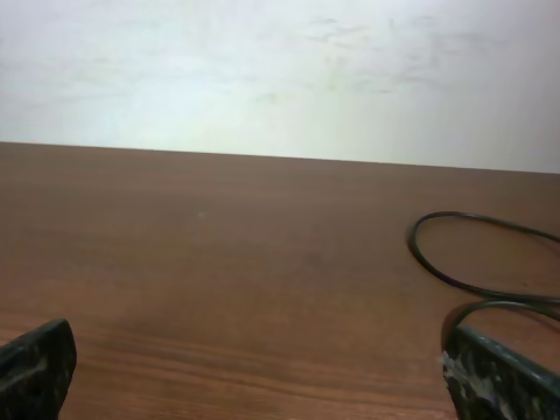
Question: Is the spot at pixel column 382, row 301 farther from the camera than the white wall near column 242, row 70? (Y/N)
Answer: N

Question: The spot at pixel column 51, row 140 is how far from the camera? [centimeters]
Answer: Roughly 65.6 centimeters.

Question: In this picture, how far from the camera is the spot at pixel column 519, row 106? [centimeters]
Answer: It's roughly 55.7 centimeters from the lens.

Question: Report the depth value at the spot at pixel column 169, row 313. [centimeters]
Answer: It's about 32.6 centimeters away.

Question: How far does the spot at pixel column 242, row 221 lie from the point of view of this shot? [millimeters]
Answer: The camera is 459 millimeters from the spot at pixel column 242, row 221.

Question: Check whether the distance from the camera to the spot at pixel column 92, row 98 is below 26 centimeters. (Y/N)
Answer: N

